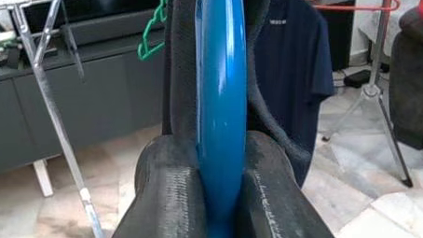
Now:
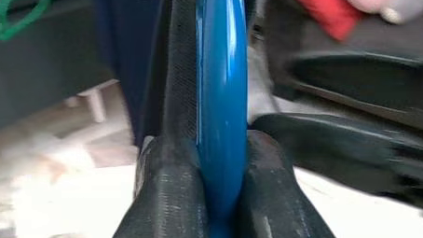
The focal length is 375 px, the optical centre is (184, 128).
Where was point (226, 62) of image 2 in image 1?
moved
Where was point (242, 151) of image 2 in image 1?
on the gripper
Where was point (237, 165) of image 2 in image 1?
on the gripper
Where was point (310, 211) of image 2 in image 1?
on the gripper
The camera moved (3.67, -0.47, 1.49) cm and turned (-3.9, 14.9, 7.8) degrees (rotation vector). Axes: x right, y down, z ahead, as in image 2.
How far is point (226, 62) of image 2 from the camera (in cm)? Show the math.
Match in image 1: it moved, so can't triangulate
Estimated depth ≈ 7.3 cm
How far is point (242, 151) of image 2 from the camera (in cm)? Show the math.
Match in image 1: it moves with the camera, so can't triangulate
Estimated depth ≈ 7.2 cm
